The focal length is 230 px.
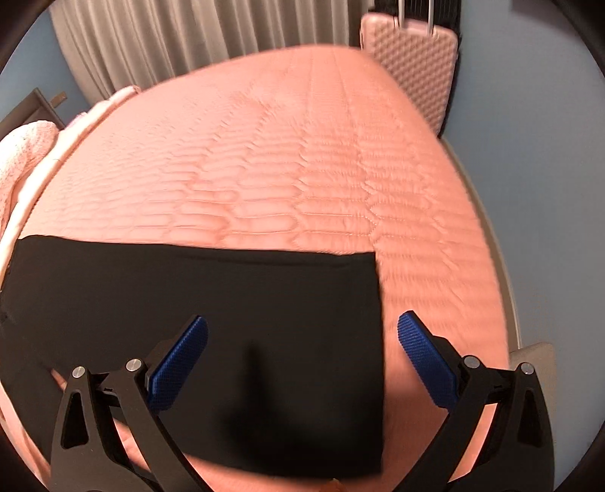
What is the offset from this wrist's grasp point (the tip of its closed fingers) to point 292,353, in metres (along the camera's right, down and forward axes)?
(-0.007, 0.033, 0.014)

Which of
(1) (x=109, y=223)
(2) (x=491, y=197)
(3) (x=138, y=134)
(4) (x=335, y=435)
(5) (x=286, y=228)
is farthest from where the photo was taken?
(2) (x=491, y=197)

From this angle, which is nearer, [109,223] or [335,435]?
[335,435]

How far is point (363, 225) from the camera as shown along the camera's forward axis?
0.649 ft

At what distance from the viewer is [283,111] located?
1.061 ft

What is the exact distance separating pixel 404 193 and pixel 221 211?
183 millimetres

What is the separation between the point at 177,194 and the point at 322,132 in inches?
7.79

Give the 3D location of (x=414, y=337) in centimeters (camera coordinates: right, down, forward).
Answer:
(5.3, 4.3, 9.5)

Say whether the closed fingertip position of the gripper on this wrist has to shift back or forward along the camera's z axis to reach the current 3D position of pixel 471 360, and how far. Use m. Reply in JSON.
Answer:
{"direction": "back", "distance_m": 0.065}

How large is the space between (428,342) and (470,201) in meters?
0.21

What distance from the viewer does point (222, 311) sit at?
16.2 cm

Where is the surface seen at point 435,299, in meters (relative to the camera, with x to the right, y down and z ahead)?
(0.104, 0.041, 0.158)

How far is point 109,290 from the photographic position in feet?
0.59

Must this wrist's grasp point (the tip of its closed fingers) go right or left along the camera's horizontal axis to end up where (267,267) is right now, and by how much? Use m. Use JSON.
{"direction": "left", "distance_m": 0.027}

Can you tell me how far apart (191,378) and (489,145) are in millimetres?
1038

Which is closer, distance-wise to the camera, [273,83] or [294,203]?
[294,203]

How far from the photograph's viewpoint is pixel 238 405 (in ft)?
0.41

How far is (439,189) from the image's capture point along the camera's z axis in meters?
0.22

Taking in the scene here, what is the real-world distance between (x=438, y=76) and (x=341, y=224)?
104.2 cm

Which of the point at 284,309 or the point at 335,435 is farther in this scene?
the point at 284,309

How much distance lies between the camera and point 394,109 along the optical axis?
0.31m

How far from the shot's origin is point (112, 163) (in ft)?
1.13

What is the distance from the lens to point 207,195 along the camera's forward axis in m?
0.24

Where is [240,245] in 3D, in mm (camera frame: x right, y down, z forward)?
(-53, -1, 197)

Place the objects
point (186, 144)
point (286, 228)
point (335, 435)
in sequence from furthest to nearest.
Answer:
point (186, 144), point (286, 228), point (335, 435)

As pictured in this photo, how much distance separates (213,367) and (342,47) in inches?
35.56

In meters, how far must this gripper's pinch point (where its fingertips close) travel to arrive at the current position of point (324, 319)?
0.03
